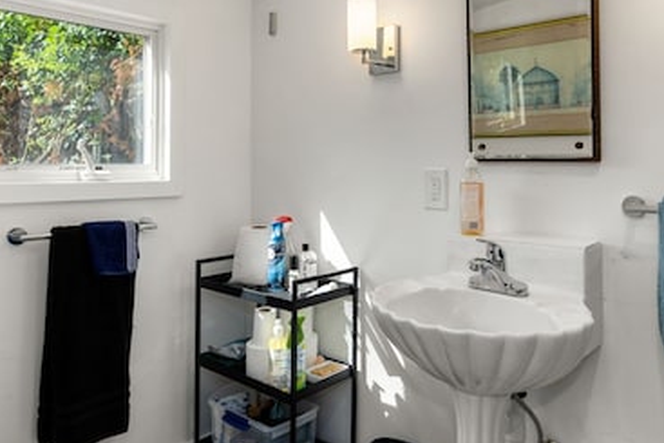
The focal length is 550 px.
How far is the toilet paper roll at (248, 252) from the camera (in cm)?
206.4
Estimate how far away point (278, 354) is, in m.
1.875
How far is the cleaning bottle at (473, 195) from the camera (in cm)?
155.6
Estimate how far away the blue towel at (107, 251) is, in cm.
184.3
